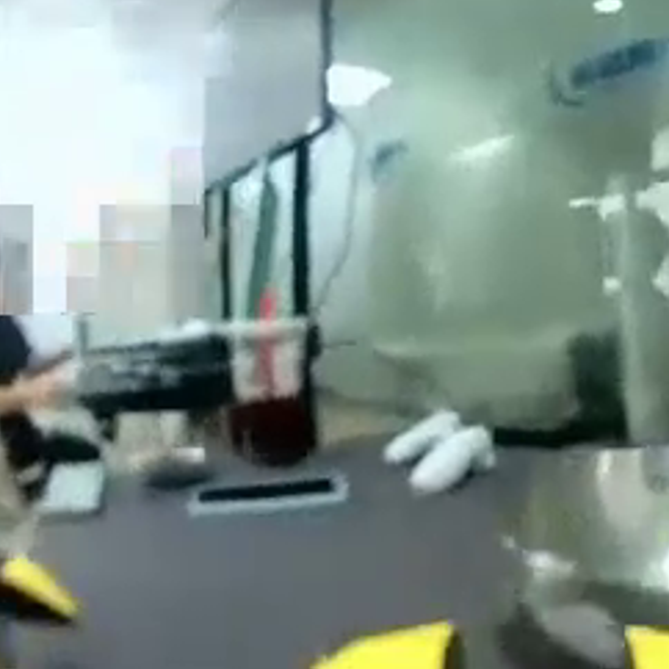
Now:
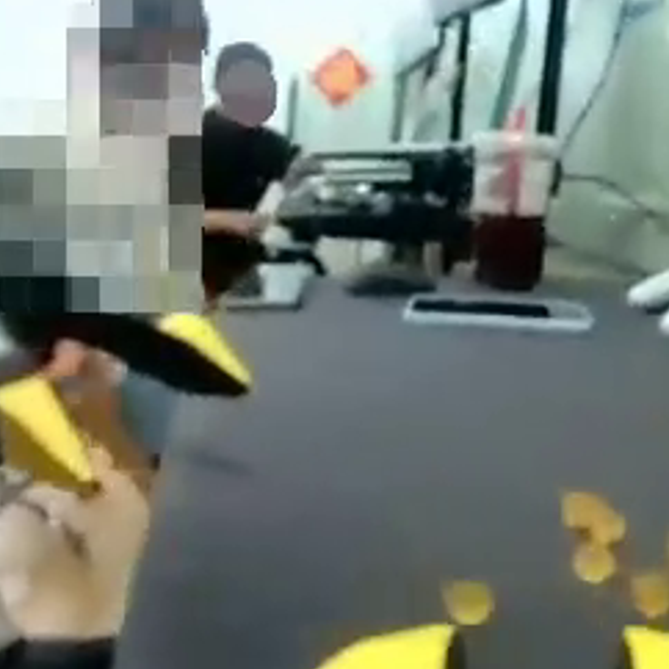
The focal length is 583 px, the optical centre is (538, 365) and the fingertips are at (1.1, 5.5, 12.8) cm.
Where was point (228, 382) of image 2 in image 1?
[56, 614]
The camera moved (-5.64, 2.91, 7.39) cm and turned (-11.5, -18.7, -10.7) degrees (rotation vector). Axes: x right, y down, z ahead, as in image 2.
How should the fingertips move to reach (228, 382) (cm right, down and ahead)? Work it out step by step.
Same point in image 1: (56, 614)
Lens distortion: too large to triangulate
Depth ≈ 21.5 cm
Right of the camera ≈ -12.8 cm
Down from the camera ≈ 0.7 cm
Offset = (right, down, depth) − fingertips = (-12.8, 0.7, 21.5) − (1.1, 5.5, 12.8) = (-13.9, -4.8, 8.7) cm
Between the fingers? no
